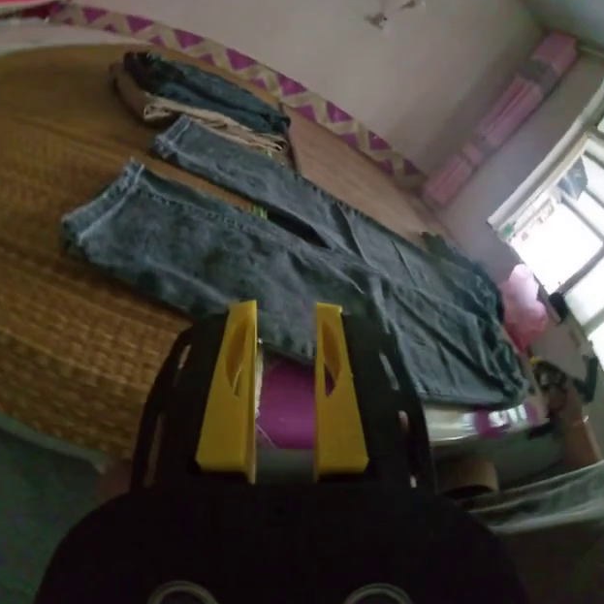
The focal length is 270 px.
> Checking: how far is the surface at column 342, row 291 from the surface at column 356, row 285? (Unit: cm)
3.7 centimeters
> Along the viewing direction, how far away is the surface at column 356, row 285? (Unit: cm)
43.7 centimeters
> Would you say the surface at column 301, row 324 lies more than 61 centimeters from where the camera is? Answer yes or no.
No
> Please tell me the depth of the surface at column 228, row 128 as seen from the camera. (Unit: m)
0.571 meters
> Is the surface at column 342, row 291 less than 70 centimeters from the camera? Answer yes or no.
Yes
